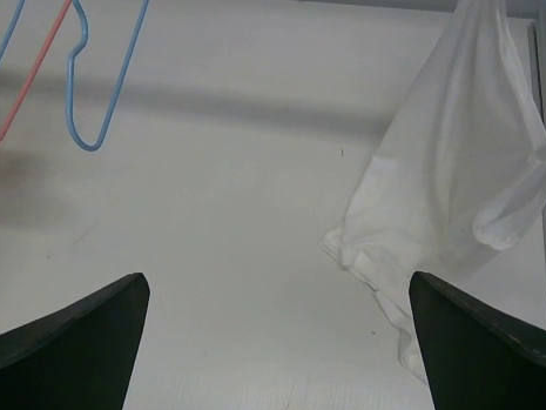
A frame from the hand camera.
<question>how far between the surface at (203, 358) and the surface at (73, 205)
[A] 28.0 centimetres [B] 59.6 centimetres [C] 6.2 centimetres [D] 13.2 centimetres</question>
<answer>A</answer>
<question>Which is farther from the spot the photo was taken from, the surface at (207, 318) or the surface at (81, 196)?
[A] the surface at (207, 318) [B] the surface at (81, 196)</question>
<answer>B</answer>
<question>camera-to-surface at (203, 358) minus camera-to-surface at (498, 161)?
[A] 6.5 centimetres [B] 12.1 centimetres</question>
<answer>B</answer>
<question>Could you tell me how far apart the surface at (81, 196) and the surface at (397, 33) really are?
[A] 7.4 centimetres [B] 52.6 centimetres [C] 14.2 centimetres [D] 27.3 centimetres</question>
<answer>B</answer>
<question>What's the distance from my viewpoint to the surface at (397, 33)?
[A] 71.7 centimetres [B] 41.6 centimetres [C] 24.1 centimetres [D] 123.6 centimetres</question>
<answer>A</answer>
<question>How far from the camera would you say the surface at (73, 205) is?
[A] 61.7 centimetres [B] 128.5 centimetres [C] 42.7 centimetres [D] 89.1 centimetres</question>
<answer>A</answer>
